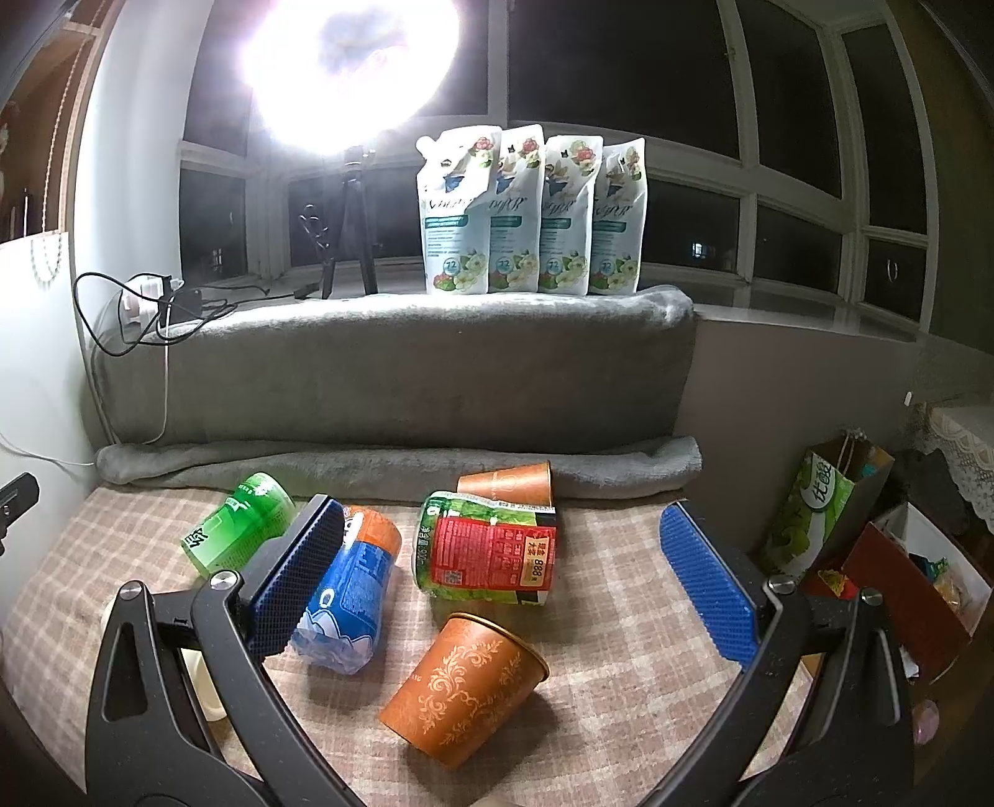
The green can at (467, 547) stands 8 cm high.
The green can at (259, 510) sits 28 cm from the camera.
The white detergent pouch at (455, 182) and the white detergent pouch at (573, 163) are 16 cm apart.
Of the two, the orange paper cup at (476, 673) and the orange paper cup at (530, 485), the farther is the orange paper cup at (530, 485).
